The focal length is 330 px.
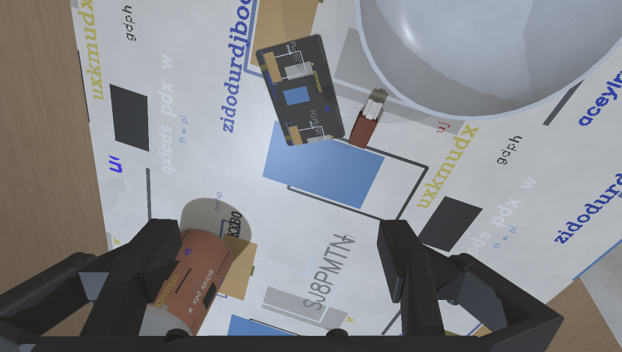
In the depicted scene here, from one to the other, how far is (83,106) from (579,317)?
200.3 centimetres

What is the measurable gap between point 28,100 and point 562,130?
5.100 ft

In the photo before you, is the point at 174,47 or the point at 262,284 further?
the point at 262,284

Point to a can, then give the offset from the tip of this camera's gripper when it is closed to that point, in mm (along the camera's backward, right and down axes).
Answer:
[189, 284], offset (-200, -108, 86)

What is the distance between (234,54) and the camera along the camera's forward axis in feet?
0.87

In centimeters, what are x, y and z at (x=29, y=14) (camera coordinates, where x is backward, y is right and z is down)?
(-101.2, -85.8, -49.4)

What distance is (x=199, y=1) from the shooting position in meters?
0.25

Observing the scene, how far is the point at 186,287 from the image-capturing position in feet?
1.07

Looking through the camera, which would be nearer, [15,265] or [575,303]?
[575,303]

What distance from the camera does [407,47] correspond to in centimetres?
22.8

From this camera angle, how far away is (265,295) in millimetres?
439

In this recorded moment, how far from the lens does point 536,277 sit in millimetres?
335

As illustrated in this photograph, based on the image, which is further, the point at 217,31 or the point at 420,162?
the point at 420,162

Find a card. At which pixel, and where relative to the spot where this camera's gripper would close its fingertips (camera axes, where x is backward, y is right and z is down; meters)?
(301, 90), offset (-0.141, 0.005, -0.092)

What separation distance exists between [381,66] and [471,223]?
0.601 ft

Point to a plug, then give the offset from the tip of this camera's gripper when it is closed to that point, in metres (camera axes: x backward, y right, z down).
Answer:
(365,123), offset (-0.135, 0.056, -0.064)

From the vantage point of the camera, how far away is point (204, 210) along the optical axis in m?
0.37

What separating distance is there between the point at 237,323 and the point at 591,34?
1.648 feet

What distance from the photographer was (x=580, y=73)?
0.643 ft

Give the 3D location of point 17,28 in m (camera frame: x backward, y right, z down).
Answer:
(-1.047, -0.927, -0.466)
